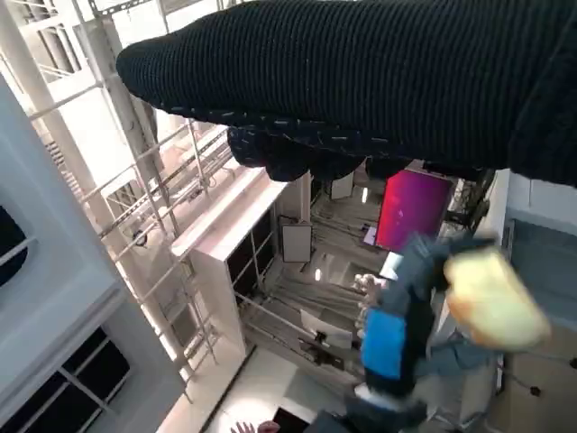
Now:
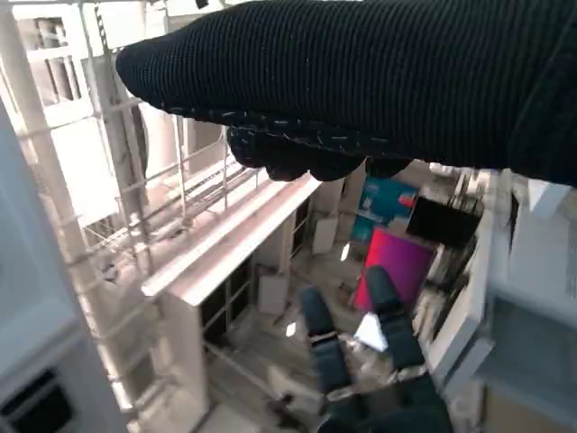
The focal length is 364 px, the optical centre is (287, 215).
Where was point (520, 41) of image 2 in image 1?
on the gripper
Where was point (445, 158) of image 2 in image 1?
on the gripper
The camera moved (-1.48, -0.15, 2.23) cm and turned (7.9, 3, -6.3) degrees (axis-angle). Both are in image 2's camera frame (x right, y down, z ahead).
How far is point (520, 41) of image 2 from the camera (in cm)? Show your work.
Match in image 1: it moves with the camera, so can't triangulate
Depth ~ 5.0 cm
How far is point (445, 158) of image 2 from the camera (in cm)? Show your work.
Match in image 1: it moves with the camera, so can't triangulate
Depth ~ 6.1 cm
